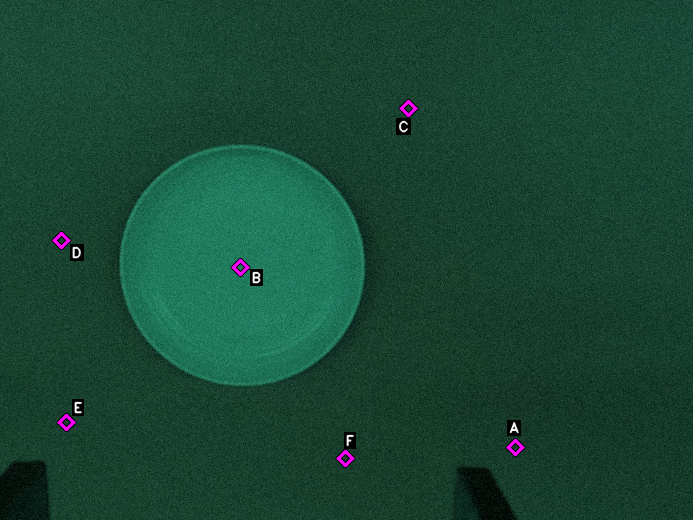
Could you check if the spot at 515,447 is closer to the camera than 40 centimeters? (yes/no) No.
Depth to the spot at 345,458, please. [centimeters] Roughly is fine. 62
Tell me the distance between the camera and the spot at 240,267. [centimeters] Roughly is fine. 58
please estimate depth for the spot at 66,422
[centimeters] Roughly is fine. 60
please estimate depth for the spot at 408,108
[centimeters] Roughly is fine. 57
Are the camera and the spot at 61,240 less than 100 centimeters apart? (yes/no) Yes.
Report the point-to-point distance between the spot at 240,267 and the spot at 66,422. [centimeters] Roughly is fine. 21
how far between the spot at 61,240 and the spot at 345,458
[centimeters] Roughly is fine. 31
